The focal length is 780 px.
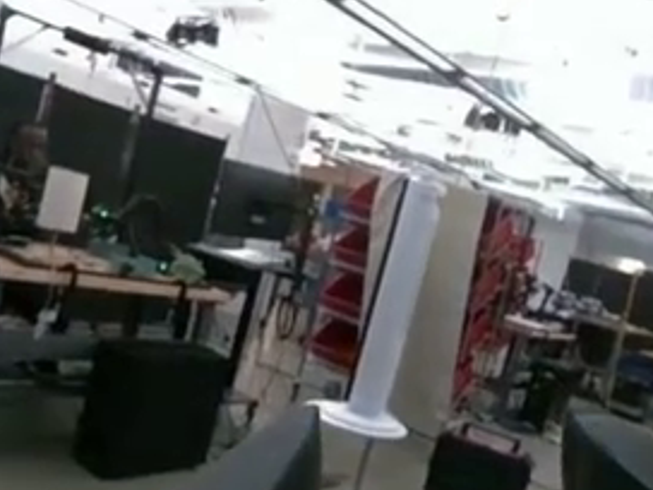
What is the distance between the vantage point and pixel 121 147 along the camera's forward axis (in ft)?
15.26

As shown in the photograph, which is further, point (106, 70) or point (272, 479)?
point (106, 70)

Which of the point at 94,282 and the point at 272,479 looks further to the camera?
the point at 94,282

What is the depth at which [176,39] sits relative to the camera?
17.564ft

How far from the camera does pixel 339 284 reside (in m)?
5.22

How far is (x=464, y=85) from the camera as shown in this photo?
5.17m

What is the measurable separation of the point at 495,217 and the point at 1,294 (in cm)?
285.0

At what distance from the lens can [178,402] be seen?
3.71 meters

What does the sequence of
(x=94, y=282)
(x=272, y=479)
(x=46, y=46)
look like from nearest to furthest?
(x=272, y=479), (x=94, y=282), (x=46, y=46)

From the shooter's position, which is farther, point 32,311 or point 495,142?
point 495,142

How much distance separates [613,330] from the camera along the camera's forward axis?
5147 mm

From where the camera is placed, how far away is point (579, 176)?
5.36 meters

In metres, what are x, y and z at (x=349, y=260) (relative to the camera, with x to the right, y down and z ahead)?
(0.162, 0.110, 5.217)

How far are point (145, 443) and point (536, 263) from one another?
3.02 meters

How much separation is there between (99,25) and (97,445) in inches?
116.19

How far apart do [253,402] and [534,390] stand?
6.375 feet

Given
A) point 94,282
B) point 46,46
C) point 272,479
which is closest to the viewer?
point 272,479

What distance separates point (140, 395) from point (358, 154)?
2639 millimetres

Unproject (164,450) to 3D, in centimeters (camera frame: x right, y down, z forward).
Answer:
(-76.9, 98.4, 370.6)

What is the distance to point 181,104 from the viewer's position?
5422 millimetres

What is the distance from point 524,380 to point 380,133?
6.520 feet

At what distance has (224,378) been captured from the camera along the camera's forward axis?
388.1 cm

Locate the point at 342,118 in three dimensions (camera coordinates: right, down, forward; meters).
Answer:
(0.120, -0.865, 5.495)
